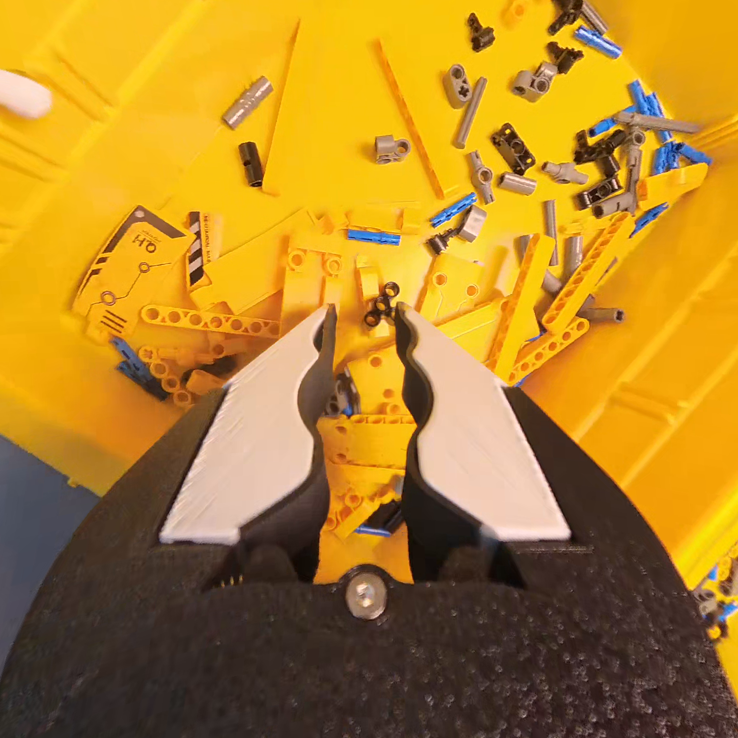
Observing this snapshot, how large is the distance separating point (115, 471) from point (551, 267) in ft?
0.666

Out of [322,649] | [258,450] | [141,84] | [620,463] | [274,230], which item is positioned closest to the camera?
[322,649]

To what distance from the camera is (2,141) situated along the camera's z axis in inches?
3.61

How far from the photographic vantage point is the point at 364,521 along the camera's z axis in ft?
0.652

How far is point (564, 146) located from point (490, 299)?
0.080m

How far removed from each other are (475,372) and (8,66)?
0.420 feet

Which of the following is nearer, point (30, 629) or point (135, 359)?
point (30, 629)

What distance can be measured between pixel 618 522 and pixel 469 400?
3.6 cm

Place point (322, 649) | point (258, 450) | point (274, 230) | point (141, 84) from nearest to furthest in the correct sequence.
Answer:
point (322, 649), point (258, 450), point (141, 84), point (274, 230)

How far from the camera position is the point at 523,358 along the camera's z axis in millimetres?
178

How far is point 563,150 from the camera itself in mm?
175

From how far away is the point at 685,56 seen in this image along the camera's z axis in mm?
156

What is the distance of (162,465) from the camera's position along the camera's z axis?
7.6 cm

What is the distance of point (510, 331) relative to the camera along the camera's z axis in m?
0.167

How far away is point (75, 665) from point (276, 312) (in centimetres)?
13.6

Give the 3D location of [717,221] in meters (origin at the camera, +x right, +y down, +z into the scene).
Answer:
(0.149, -0.064, 0.160)

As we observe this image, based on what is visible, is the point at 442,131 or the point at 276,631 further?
the point at 442,131

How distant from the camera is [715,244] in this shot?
0.154 meters

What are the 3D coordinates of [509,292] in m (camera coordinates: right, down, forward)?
(0.068, -0.038, 0.184)

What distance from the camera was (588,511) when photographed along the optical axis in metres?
0.068

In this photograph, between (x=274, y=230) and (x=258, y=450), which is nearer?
(x=258, y=450)

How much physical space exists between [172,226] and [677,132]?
0.237 meters

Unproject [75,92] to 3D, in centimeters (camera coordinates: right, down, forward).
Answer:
(-7.7, -7.3, 9.7)
